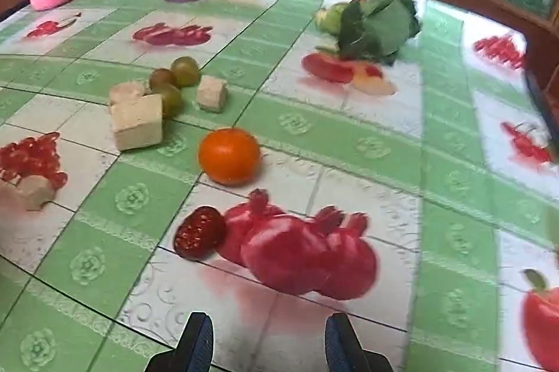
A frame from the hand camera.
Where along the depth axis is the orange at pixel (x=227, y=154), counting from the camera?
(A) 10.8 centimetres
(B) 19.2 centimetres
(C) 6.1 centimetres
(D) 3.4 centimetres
(B)
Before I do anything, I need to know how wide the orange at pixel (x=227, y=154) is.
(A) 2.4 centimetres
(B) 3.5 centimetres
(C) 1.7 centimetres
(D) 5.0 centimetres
(B)
